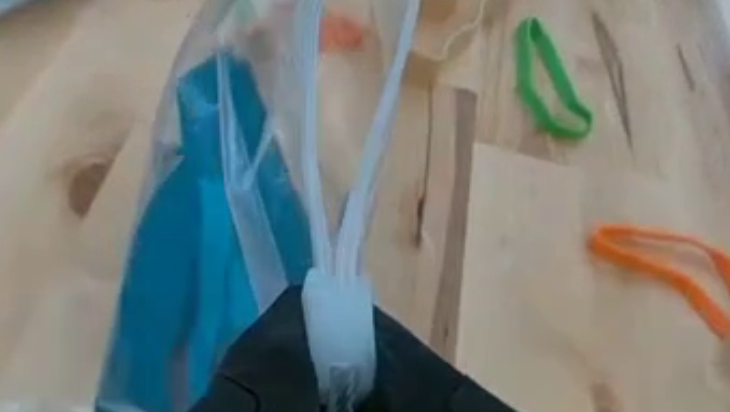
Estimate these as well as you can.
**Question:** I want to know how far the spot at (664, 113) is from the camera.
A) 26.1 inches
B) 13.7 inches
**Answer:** B)

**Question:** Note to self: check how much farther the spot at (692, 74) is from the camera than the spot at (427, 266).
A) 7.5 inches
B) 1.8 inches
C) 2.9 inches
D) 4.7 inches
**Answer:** D)

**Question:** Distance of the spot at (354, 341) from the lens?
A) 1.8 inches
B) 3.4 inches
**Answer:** B)

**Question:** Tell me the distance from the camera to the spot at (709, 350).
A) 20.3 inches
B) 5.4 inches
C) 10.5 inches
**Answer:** C)

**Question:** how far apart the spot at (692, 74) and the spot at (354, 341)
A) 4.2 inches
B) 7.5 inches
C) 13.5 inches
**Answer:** C)

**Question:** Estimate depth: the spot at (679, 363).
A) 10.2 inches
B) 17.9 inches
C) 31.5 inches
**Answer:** A)

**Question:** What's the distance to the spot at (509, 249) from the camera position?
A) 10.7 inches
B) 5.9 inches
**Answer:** A)

